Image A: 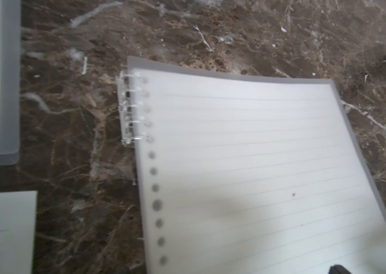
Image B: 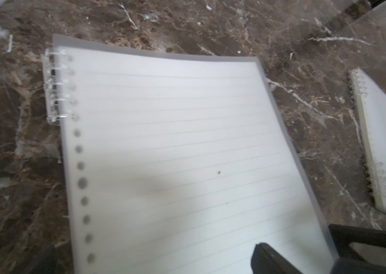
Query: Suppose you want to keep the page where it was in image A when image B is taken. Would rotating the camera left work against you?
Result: no
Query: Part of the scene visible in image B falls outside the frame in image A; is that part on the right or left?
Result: right
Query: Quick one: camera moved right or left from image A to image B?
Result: right
